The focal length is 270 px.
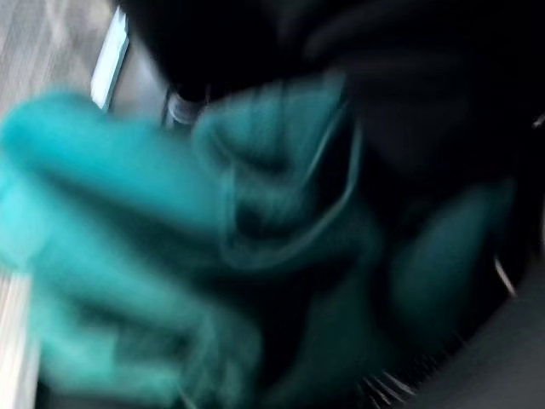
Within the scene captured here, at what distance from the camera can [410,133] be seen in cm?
7.3

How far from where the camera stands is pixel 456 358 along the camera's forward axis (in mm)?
74

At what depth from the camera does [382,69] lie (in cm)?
6.1

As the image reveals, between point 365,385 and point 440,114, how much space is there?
7.0 cm

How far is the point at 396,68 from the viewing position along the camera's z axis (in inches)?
2.41

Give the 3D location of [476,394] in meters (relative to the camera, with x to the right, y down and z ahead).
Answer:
(0.068, 0.060, 0.090)

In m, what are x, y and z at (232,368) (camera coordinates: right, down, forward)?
(-0.011, 0.035, 0.062)

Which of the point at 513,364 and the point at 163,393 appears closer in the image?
the point at 163,393

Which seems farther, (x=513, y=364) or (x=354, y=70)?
(x=513, y=364)

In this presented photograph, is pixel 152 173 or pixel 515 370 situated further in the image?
pixel 515 370

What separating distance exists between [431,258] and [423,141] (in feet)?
0.109

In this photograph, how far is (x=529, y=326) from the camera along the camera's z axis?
9.7 centimetres

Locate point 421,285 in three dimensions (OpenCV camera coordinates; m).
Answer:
(0.033, 0.015, 0.062)

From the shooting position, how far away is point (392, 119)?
6.7 cm

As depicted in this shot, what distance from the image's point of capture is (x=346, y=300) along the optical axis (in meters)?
0.064

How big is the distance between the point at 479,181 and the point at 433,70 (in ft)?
0.094

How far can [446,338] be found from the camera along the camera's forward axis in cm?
6.3

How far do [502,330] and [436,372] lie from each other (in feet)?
0.072

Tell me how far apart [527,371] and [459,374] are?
2.6cm

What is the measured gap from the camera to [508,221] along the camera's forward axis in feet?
0.214
